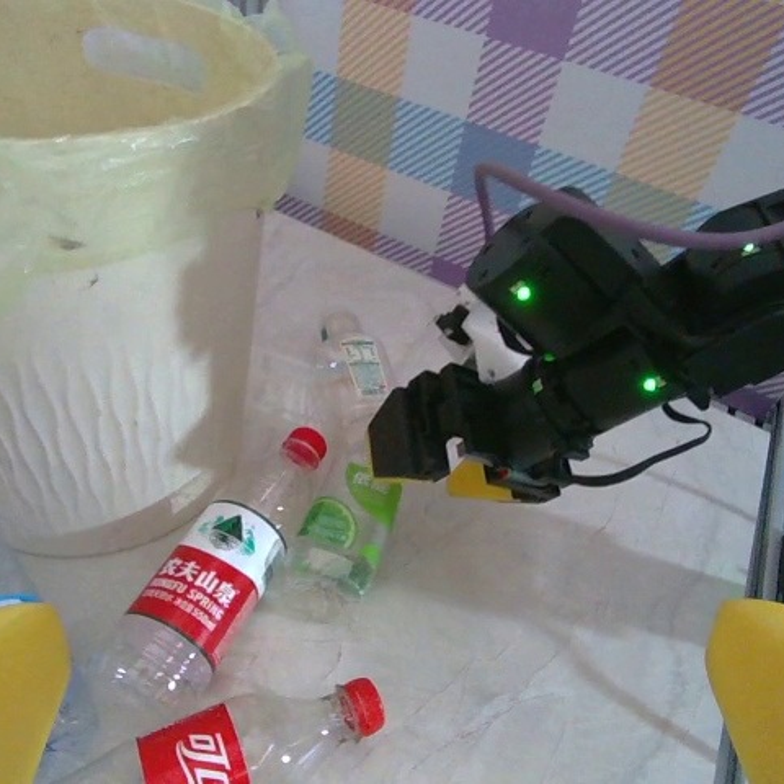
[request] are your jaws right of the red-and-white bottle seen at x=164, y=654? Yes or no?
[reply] yes
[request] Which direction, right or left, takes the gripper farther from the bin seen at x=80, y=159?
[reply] right
